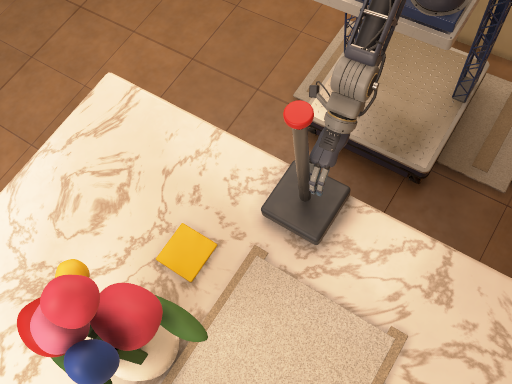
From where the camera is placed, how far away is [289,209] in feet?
3.729

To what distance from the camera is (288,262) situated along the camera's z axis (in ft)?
3.689

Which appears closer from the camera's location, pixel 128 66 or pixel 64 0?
pixel 128 66

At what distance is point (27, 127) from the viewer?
2.535 meters

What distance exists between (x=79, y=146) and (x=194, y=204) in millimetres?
384

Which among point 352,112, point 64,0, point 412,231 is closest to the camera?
point 352,112

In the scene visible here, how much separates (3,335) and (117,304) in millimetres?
524

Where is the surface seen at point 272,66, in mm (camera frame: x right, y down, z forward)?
(85, -645, 2504)

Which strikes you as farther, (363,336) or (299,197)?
(299,197)

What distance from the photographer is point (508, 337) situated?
999 millimetres

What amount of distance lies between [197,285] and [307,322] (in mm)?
266

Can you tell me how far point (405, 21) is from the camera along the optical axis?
4.410ft

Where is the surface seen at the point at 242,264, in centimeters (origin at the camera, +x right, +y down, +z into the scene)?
(-3.1, 16.8, 113.0)

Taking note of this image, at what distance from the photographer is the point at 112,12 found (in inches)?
110.80

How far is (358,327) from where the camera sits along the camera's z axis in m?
1.037

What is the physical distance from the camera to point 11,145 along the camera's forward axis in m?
2.499

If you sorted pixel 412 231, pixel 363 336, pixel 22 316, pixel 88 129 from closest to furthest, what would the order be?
pixel 22 316, pixel 363 336, pixel 412 231, pixel 88 129

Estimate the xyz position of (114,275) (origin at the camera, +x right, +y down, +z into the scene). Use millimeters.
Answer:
(-338, 199, 1164)

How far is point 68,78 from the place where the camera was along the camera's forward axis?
2.643 metres

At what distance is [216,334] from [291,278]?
20.6 centimetres

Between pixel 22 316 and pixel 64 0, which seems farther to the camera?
pixel 64 0

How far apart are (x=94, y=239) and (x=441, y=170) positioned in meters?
1.549

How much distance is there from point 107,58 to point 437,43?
6.224 feet
